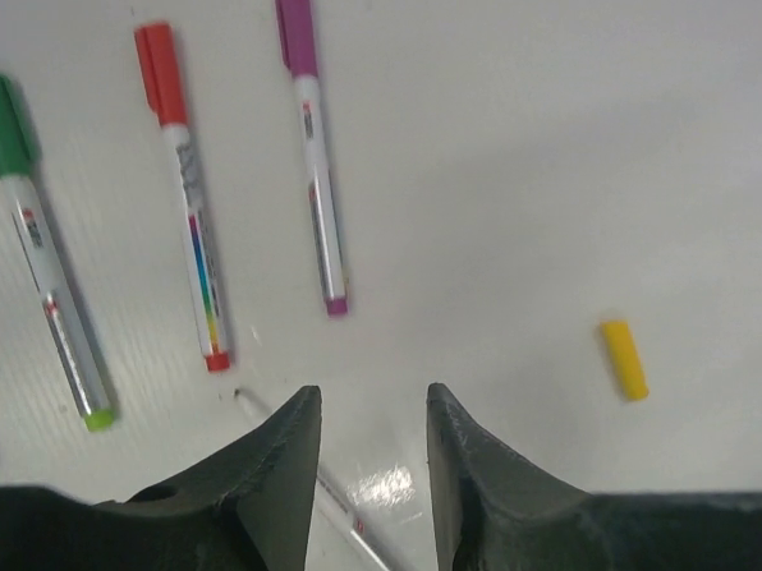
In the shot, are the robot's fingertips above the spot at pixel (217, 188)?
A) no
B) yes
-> A)
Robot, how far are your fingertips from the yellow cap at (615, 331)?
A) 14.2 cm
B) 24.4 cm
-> A)
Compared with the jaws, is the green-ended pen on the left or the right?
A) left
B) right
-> A)
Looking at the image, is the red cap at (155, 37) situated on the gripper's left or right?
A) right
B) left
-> B)
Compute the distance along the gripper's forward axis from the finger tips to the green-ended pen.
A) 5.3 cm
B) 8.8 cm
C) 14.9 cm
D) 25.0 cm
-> B)
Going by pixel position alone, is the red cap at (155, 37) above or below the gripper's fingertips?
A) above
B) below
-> A)
